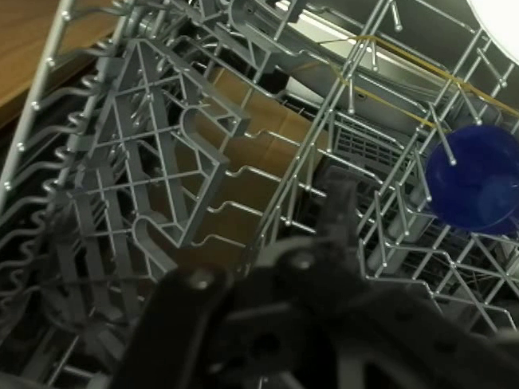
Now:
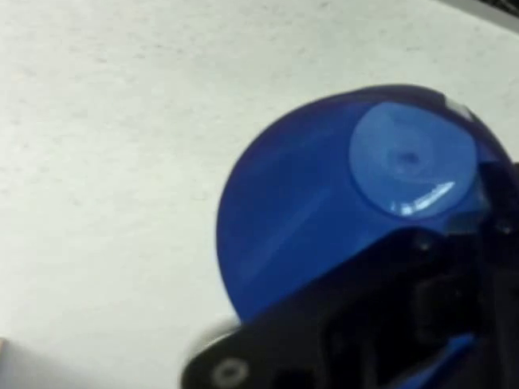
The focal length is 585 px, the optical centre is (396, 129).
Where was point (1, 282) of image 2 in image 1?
out of view
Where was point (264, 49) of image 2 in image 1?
out of view
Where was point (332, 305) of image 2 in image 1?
on the gripper
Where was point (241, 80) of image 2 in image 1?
out of view
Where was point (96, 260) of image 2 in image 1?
out of view
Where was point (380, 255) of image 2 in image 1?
on the gripper
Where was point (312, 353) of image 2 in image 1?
on the gripper
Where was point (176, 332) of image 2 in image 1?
out of view
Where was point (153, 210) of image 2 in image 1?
out of view
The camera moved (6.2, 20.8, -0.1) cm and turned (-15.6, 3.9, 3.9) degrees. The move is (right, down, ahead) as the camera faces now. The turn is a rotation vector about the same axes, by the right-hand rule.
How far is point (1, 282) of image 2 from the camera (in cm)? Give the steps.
Same point in image 1: out of view, so can't triangulate
Depth ≈ 38.9 cm
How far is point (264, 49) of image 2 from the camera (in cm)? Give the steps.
Same point in image 1: out of view, so can't triangulate
Depth ≈ 31.0 cm
